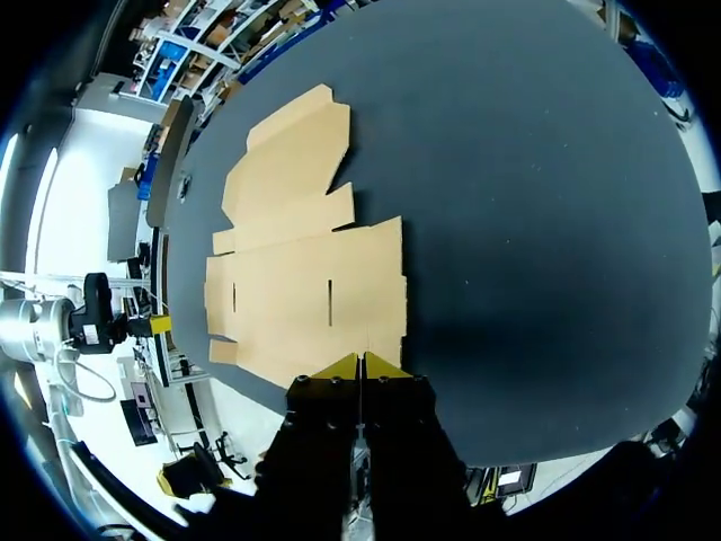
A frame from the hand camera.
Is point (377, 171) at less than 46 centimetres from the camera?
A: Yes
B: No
A: Yes
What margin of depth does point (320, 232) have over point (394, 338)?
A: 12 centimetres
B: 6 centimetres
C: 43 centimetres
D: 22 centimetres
B: 6 centimetres
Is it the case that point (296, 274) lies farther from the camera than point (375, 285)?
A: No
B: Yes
B: Yes
